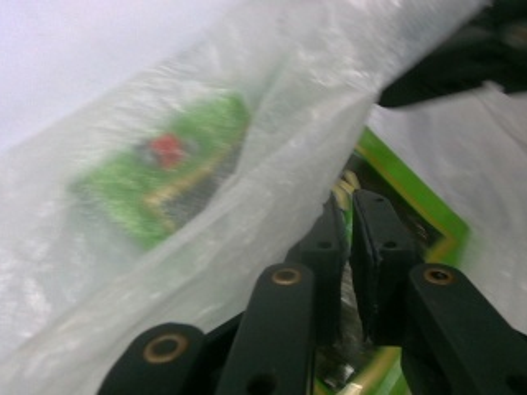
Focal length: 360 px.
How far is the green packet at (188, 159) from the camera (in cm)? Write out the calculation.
Actual span ≈ 7.4 cm
Edge pixels: (110, 217), (249, 115)
Span in the image = √((249 - 110)² + (217 - 115)²) = 172 px
Depth = focal length × actual span / span in the image = 360 × 7.4 / 172 = 15.5 cm
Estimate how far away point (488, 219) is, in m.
0.20
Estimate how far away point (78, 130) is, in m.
0.14
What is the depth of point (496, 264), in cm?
18.4
